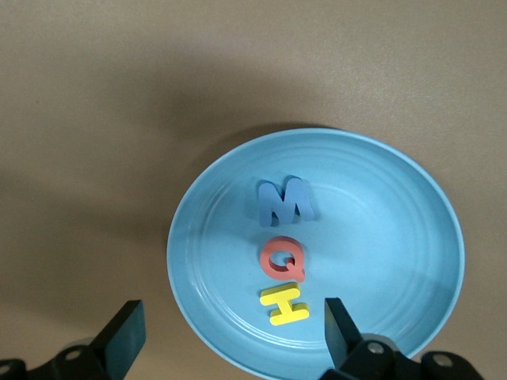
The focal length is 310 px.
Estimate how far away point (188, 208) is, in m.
0.206
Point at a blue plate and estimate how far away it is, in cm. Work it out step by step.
Position in the image: (383, 241)
Edge pixels: (171, 285), (456, 217)
Size in pixels = sqrt((456 - 171)^2 + (285 - 217)^2) = 293 px
Actual size ≈ 19.4 cm
Depth = focal length * actual size / size in pixels = 310 * 19.4 / 293 = 20.5 cm
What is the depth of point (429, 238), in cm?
20.5
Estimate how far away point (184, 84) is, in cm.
20.3
